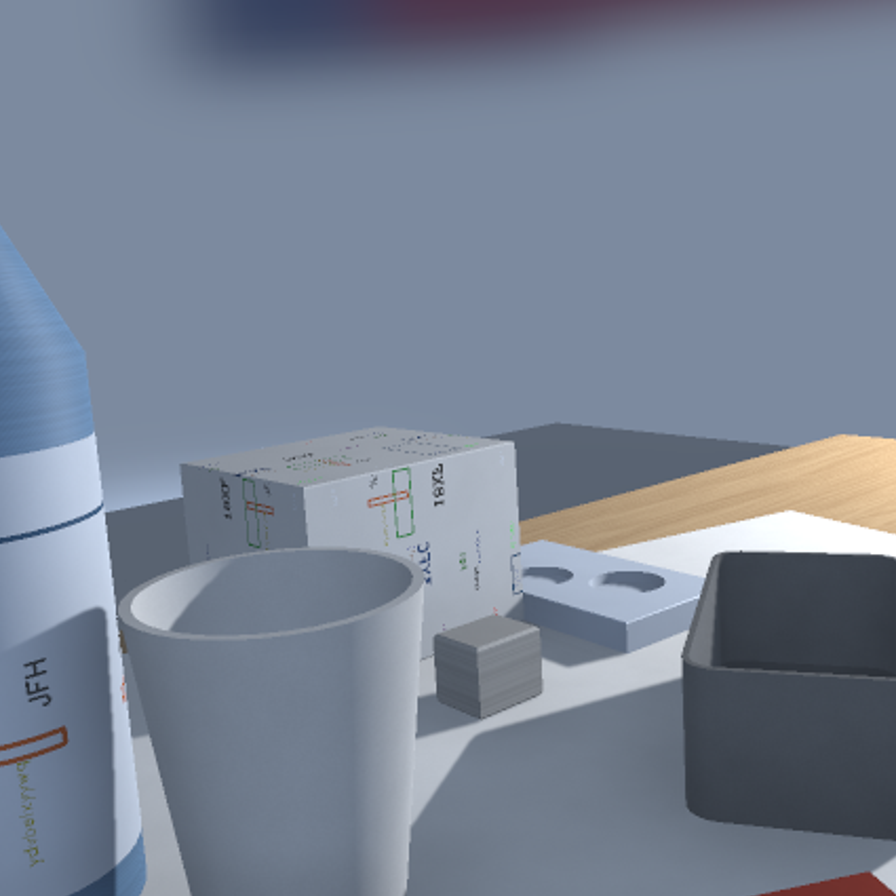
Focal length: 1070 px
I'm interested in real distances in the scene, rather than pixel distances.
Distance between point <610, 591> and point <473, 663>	137 mm
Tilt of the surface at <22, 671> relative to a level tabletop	90 degrees
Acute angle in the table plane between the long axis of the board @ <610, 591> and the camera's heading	38 degrees
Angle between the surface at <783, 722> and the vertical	0 degrees
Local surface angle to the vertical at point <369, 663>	7 degrees
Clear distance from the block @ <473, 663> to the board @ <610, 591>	54 mm
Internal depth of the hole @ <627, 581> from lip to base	6 mm
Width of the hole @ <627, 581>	36 mm
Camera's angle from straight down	80 degrees
